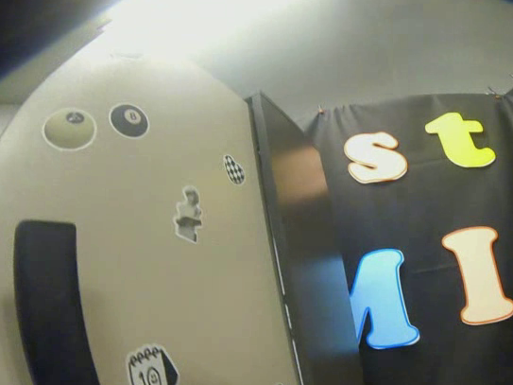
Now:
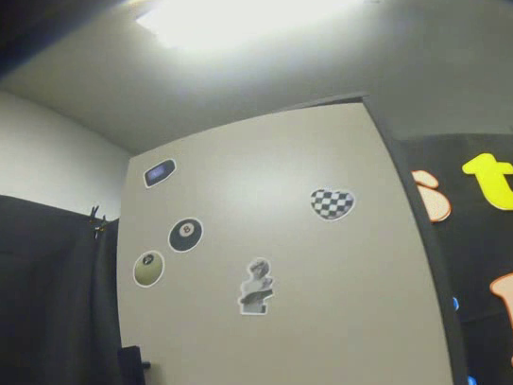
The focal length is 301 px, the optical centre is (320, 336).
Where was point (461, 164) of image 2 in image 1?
[424, 123]
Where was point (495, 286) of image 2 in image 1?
[447, 240]
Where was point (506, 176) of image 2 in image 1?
[473, 134]
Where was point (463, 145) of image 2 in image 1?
[429, 105]
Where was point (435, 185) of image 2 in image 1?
[393, 146]
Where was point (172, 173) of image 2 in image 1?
moved
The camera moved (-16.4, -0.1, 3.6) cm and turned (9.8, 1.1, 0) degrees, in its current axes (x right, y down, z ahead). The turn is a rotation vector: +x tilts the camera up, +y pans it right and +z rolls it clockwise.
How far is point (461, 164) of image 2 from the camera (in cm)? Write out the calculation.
Same point in image 1: (424, 123)
Lens distortion: too large to triangulate
Depth by eye ≈ 81.2 cm
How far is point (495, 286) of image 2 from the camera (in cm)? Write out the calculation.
Same point in image 1: (447, 240)
Lens distortion: too large to triangulate
Depth by eye ≈ 74.0 cm
